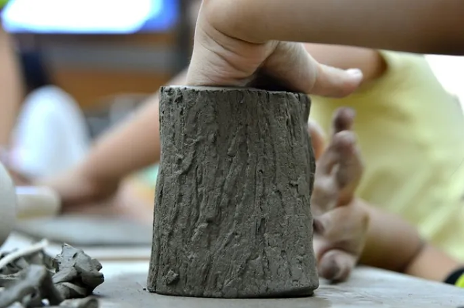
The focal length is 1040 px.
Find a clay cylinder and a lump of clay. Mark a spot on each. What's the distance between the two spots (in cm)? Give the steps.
Clay cylinder: pixel (233, 194), depth ≈ 61.5 cm
Lump of clay: pixel (76, 273), depth ≈ 60.9 cm
Gap across the image ≈ 10.3 cm
Depth gap = 61.5 - 60.9 = 0.6 cm
Distance = √(gap across the image² + depth gap²) = √(10.3² + 0.6²) = 10.3 cm
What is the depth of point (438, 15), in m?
0.555
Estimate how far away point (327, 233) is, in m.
0.748
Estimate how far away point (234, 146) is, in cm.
61.5
